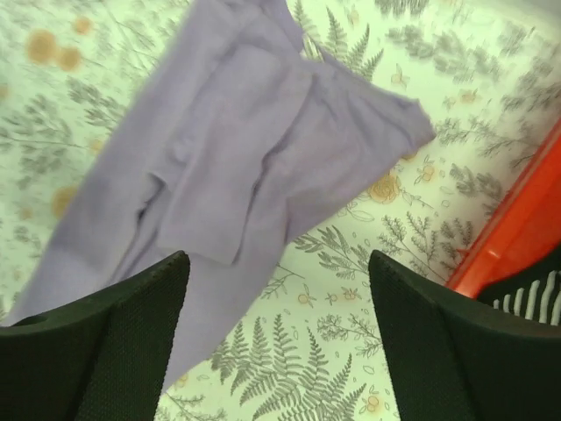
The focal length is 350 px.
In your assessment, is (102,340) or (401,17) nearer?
(102,340)

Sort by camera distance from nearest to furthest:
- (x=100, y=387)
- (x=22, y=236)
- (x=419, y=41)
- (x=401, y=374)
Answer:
(x=100, y=387)
(x=401, y=374)
(x=419, y=41)
(x=22, y=236)

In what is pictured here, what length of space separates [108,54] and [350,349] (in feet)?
1.265

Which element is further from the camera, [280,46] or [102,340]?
[280,46]

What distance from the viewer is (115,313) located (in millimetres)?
85

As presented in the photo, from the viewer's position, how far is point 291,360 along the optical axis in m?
0.312

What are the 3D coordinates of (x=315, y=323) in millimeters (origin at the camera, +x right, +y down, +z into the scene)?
(31, 98, 310)

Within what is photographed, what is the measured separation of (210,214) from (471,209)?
0.767 feet

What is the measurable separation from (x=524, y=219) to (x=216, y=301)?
0.254 meters

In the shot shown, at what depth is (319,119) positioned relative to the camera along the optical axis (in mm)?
321

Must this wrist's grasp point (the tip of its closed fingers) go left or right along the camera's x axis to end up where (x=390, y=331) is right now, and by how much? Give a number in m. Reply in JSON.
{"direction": "right", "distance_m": 0.040}

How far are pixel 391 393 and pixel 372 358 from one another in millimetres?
33

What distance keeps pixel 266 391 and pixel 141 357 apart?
0.246 meters

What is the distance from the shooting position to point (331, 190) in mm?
314

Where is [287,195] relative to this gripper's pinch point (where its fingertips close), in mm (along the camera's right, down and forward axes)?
(7, -37, 172)

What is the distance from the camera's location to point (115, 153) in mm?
355

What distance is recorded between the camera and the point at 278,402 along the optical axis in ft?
1.022

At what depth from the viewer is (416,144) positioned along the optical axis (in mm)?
300

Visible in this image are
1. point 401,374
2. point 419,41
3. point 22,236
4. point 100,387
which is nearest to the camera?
point 100,387

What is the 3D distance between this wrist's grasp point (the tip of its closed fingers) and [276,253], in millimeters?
171

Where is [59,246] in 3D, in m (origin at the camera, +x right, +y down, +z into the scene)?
(-0.234, 0.033, 0.359)

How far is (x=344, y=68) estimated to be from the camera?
320mm

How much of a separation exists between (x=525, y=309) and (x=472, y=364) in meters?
0.262

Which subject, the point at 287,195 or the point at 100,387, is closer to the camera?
the point at 100,387

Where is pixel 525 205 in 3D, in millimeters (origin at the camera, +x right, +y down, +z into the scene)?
(155, -6, 216)

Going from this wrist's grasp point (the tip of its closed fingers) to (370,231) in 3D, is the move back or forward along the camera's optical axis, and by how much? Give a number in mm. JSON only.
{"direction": "forward", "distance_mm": 158}

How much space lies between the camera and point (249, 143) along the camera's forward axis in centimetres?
33.1
